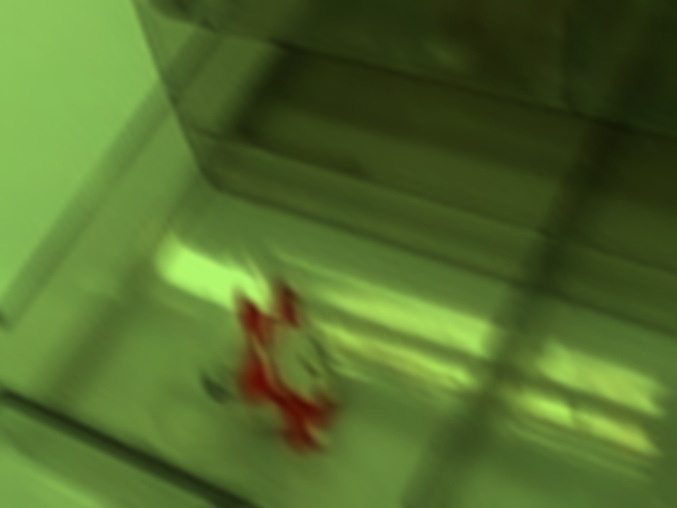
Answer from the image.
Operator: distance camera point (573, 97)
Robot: 17.9 cm
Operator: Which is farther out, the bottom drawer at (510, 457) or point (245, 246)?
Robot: point (245, 246)
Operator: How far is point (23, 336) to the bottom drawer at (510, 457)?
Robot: 8.4 cm
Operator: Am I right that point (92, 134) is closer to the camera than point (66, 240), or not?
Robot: no
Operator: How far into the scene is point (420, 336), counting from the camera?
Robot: 20.5 cm
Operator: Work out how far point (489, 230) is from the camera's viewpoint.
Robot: 21.6 cm
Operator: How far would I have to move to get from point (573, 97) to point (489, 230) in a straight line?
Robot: 4.3 cm
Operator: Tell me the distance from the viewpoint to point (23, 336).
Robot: 19.2 cm
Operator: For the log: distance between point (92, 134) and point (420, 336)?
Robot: 9.3 cm
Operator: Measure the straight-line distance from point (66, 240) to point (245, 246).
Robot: 4.1 cm
